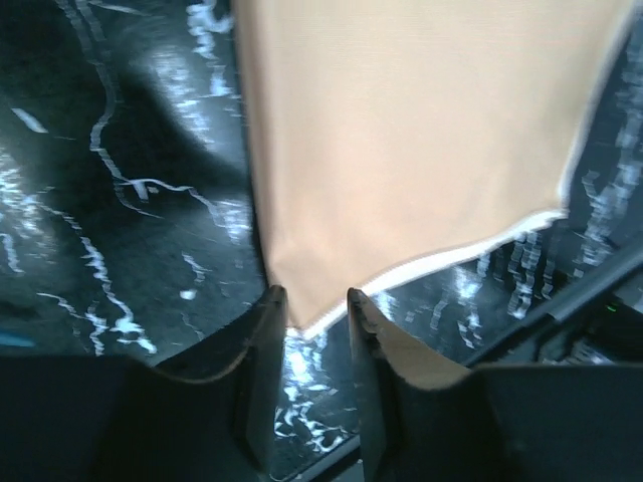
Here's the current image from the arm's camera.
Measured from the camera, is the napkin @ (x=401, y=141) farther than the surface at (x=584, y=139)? no
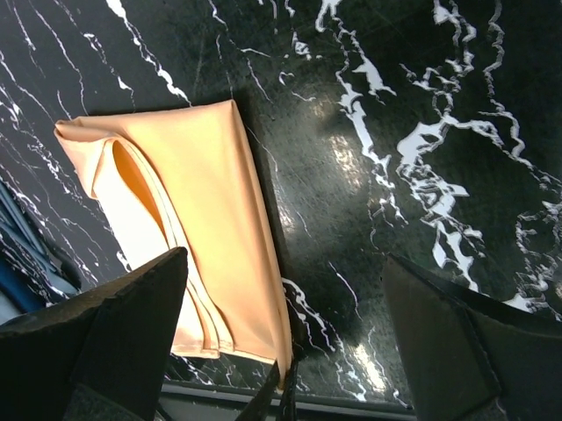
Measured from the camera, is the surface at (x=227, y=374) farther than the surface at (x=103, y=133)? yes
